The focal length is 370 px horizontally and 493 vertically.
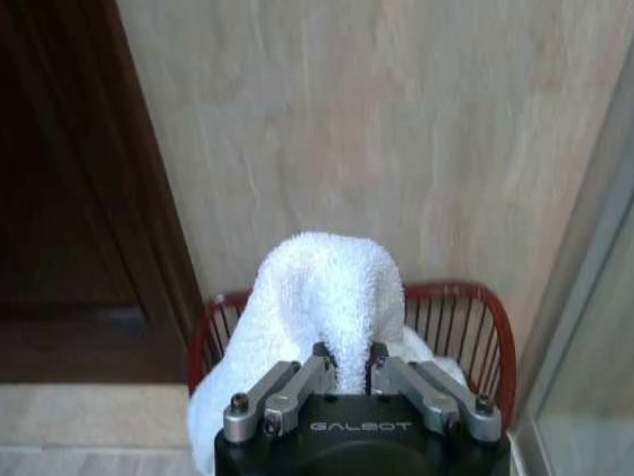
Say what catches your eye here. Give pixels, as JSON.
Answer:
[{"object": "towel", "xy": [324, 295]}]

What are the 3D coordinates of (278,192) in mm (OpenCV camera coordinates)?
(-45, -42, 441)

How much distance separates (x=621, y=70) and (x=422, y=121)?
0.634 ft

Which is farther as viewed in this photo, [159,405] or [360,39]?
[159,405]

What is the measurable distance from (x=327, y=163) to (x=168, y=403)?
25.52 inches

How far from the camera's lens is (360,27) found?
1.122 feet

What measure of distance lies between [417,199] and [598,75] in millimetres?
200

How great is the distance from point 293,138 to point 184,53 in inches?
5.00

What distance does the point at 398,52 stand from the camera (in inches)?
13.79

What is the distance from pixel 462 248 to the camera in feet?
1.520

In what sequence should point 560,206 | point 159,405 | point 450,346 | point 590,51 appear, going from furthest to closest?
1. point 159,405
2. point 450,346
3. point 560,206
4. point 590,51

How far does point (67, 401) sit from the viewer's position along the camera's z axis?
34.23 inches

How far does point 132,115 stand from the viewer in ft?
1.301

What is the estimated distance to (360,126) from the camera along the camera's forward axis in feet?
1.287

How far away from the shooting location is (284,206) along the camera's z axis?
44.9 centimetres

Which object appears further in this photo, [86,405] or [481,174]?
[86,405]

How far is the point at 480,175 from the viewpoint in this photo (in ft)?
1.346

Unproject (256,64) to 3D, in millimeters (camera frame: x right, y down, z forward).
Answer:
(-60, -132, 367)
